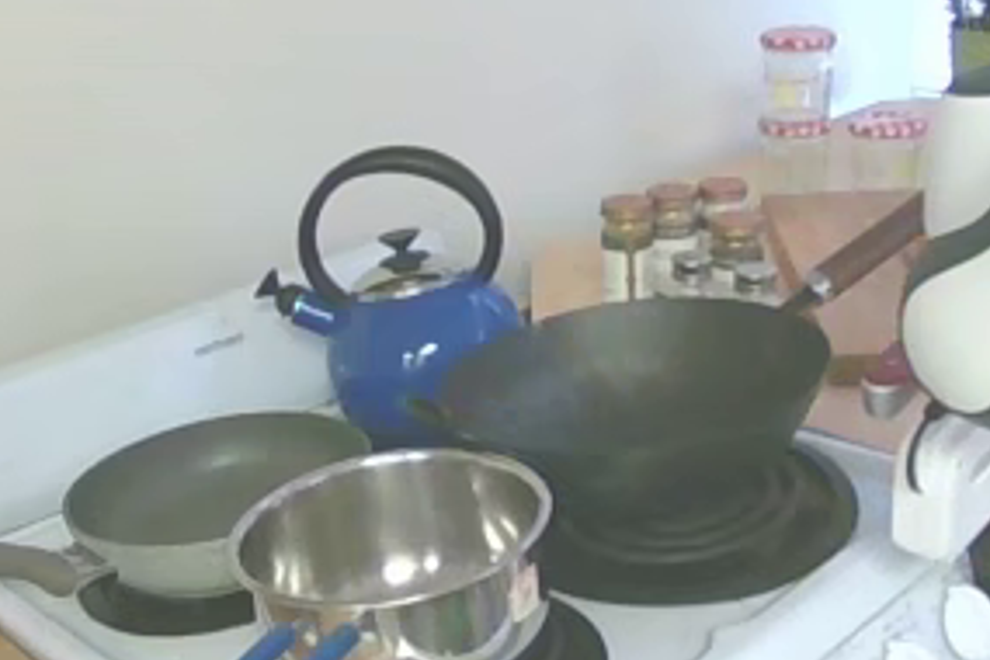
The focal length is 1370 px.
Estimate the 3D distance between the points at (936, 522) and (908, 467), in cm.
3.7
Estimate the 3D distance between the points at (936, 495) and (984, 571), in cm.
14.9
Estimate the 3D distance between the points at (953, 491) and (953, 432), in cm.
3.2
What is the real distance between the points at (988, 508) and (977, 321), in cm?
21.2
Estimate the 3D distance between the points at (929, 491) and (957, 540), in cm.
3.7
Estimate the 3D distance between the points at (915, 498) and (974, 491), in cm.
3.6
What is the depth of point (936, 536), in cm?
74.3
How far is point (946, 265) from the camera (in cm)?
61.0
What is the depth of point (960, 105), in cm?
68.4
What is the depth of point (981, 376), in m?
0.60
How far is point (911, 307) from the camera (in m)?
0.63
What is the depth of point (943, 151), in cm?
70.0
